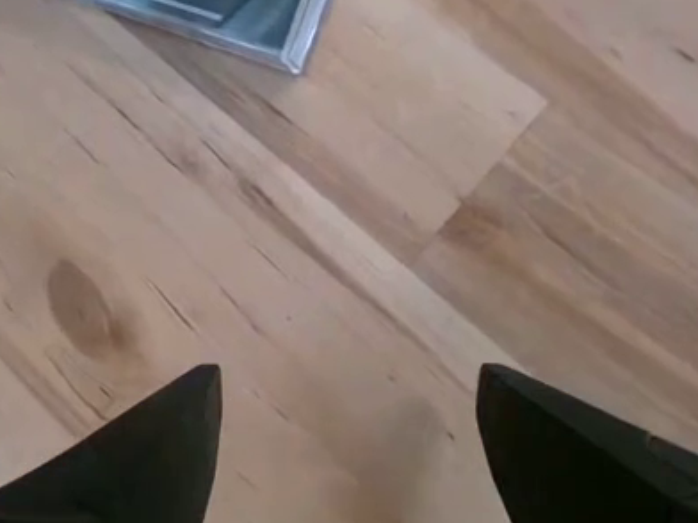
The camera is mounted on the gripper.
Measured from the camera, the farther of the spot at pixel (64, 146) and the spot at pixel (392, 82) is the spot at pixel (64, 146).
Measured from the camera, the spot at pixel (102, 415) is 6 in away.
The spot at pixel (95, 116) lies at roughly 6 in from the camera.
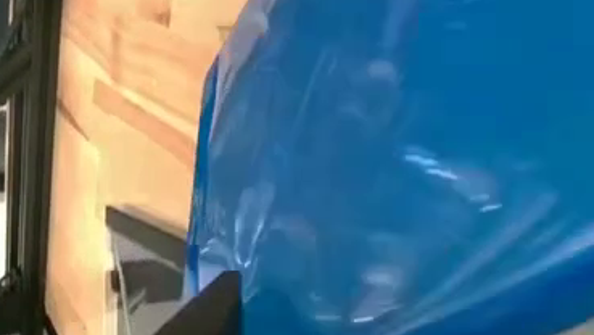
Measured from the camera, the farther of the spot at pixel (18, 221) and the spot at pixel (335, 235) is the spot at pixel (18, 221).
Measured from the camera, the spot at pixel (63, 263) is 16 in away.
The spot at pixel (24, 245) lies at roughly 17 in from the camera.
